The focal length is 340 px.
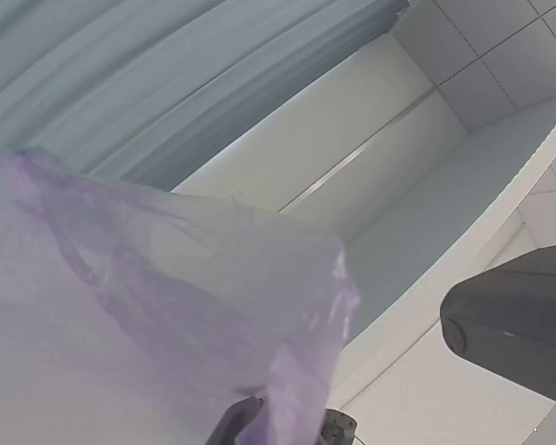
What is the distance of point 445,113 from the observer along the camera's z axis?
261.8 cm

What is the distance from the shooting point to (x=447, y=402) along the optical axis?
8.197ft

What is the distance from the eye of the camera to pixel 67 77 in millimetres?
686

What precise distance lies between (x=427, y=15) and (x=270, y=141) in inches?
58.93

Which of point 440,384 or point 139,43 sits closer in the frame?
point 139,43

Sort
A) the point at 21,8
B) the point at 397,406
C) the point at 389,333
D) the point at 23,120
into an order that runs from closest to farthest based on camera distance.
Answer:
the point at 21,8, the point at 23,120, the point at 389,333, the point at 397,406

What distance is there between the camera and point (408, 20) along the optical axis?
2293mm

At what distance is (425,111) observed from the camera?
2586 mm

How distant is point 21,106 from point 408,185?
252.6cm

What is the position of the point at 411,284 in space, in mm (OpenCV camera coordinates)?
(546, 251, 1325)

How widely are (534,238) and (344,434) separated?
331.7 centimetres

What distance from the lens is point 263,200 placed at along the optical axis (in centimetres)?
237.7

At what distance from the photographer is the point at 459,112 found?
8.359ft

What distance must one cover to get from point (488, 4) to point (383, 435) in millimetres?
3146

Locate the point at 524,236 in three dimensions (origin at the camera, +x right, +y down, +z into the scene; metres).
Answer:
(2.300, 0.121, 2.777)

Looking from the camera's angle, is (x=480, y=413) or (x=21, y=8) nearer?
(x=21, y=8)

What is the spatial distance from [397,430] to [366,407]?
1.353 ft

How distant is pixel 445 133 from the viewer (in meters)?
2.622

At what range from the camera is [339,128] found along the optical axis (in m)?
2.467

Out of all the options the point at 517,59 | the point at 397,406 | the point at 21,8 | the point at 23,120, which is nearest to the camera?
the point at 21,8

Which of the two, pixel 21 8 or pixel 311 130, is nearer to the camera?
pixel 21 8

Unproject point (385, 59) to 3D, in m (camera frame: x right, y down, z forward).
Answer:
(0.868, -1.299, 2.512)

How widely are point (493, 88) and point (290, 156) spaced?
1.569 metres
